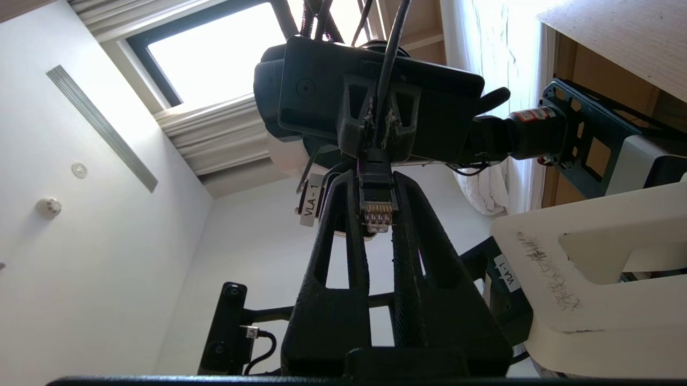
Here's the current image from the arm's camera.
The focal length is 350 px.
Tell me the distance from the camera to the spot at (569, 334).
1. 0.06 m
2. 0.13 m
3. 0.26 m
3
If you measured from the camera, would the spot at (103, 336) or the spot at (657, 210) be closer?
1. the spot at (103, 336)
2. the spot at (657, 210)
2
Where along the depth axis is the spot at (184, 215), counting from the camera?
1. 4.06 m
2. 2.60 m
2
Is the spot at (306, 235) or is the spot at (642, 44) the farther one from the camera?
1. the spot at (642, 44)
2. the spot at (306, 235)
2
